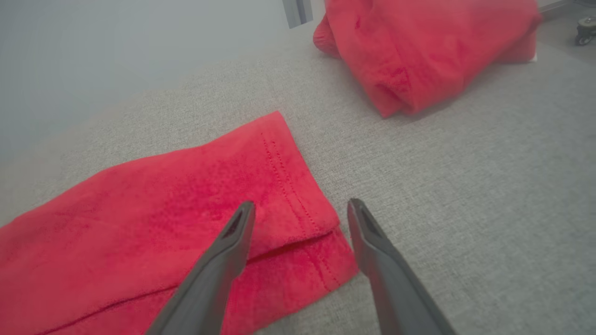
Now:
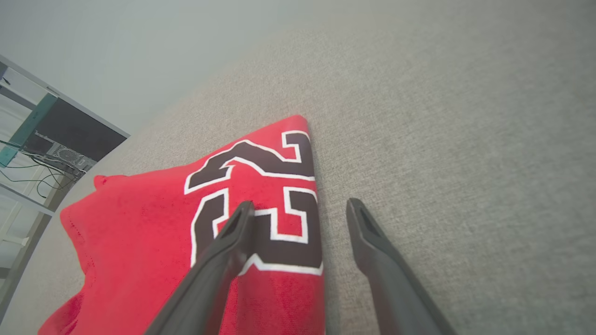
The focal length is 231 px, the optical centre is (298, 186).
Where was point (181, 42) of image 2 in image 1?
[48, 73]
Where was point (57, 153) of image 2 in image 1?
out of view
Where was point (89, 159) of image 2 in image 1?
out of view
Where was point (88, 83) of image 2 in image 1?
out of view
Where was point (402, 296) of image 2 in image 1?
on the gripper
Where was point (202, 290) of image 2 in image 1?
on the gripper
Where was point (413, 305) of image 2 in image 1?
on the gripper
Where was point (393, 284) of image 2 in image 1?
on the gripper
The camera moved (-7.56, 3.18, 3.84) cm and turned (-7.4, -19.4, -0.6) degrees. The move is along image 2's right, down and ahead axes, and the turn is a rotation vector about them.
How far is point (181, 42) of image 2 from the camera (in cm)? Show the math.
Same point in image 1: (48, 73)
Lens distortion: too large to triangulate
Depth by eye ≈ 56.4 cm
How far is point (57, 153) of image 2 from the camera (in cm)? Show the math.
Same point in image 1: out of view, so can't triangulate
Depth by eye ≈ 104.6 cm
